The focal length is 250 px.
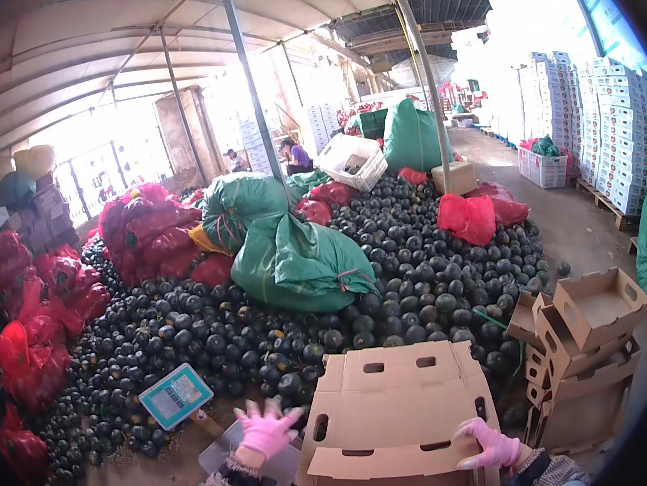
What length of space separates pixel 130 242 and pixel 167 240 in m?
0.466

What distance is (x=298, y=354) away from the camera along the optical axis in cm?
104.1

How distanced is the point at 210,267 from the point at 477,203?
1974 millimetres

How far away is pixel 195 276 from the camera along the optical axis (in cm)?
176.1

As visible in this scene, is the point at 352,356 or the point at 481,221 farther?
the point at 481,221

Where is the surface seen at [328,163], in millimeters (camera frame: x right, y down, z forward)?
(59, -847, 2564)

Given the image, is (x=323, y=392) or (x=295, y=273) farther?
(x=295, y=273)

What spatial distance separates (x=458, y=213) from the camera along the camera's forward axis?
1492 mm

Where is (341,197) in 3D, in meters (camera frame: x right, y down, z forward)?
(0.172, -0.420, 2.260)

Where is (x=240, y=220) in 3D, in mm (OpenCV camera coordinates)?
(-570, -152, 1643)

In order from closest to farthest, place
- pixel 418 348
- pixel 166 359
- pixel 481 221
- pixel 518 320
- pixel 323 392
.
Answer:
pixel 323 392 < pixel 418 348 < pixel 518 320 < pixel 166 359 < pixel 481 221

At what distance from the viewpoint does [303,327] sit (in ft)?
3.905

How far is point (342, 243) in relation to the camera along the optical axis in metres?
1.265

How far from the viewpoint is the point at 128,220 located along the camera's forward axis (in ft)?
6.153

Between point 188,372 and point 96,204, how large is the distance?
21.166ft

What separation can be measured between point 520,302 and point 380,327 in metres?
0.658

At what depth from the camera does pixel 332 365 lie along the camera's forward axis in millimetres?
629

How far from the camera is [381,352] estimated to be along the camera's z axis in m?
0.633

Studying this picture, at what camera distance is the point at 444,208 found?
1.554 meters

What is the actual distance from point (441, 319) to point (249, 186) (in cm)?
136.3

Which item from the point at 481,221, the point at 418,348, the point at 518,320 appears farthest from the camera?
the point at 481,221

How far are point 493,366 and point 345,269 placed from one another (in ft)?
2.602
